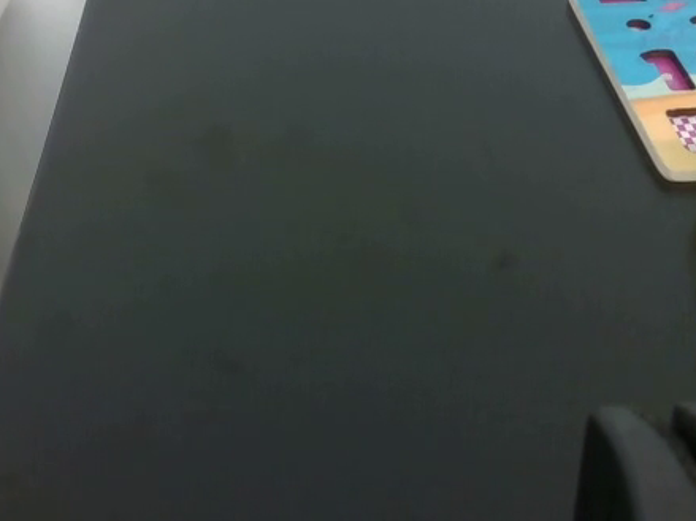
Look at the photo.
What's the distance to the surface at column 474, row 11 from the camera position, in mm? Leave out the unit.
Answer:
516
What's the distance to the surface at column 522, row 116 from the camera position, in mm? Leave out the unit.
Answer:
440
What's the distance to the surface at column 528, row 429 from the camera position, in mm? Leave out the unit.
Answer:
308
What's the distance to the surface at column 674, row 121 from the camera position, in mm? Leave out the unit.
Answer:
432
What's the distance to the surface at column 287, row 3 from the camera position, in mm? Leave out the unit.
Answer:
525
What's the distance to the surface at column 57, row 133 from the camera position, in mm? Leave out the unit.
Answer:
427
